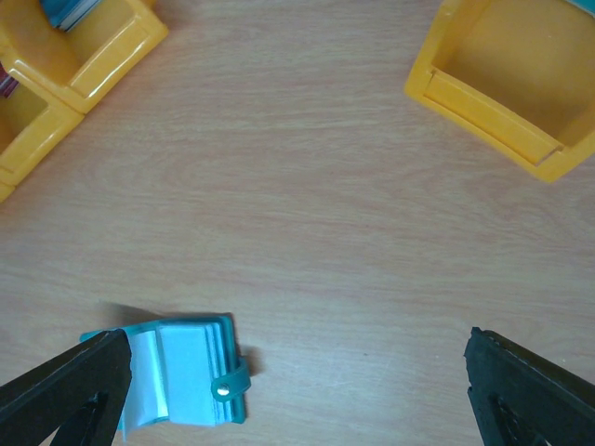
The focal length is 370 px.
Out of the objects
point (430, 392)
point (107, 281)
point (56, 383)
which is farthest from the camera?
point (107, 281)

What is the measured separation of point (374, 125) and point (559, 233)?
159mm

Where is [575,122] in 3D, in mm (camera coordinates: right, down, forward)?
(195, -68, 252)

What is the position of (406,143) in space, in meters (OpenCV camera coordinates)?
(0.090, -0.062, 0.293)

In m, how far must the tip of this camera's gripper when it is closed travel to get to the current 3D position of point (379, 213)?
0.222

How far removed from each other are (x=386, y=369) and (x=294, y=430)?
107 millimetres

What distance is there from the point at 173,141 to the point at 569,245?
34.6cm

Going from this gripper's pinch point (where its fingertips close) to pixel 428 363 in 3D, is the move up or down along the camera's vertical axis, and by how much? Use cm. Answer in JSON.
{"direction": "down", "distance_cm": 8.3}

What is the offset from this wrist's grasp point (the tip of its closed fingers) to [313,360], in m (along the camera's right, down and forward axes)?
(0.016, 0.092, 0.230)

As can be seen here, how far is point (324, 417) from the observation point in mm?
325

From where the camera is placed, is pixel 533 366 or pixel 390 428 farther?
pixel 390 428

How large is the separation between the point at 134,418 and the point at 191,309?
113mm

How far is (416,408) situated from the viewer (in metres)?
0.301

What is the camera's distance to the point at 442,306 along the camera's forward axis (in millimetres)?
291

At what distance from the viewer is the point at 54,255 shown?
1.350 ft

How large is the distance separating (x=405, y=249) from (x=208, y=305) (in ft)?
0.631

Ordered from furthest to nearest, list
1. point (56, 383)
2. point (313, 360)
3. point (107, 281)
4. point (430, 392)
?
point (107, 281)
point (313, 360)
point (430, 392)
point (56, 383)

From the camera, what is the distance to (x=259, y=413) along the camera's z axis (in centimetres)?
34.4

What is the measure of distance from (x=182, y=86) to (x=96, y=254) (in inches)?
7.92

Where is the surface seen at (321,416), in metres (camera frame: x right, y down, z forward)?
(0.024, 0.177, 0.326)

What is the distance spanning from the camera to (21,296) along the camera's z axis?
1.412 ft

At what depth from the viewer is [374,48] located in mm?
297

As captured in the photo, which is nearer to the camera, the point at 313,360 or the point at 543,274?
the point at 543,274

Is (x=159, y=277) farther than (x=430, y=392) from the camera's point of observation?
Yes

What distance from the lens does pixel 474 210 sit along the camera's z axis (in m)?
0.281

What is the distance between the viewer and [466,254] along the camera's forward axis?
28.4cm

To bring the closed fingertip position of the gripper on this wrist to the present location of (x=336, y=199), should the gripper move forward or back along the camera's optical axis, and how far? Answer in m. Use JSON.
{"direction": "forward", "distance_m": 0.217}
